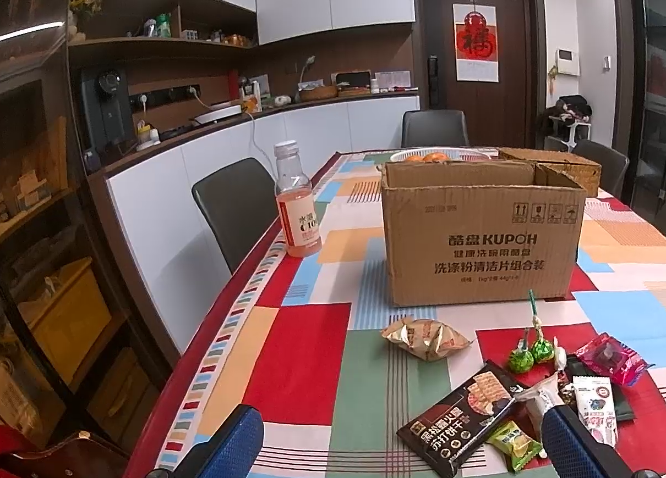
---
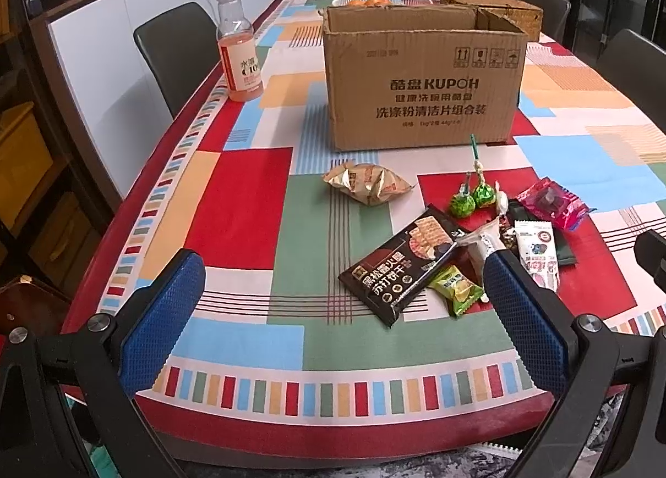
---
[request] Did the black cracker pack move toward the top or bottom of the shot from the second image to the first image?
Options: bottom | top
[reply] bottom
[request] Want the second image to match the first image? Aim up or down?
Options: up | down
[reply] up
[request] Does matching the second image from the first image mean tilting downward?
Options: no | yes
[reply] yes
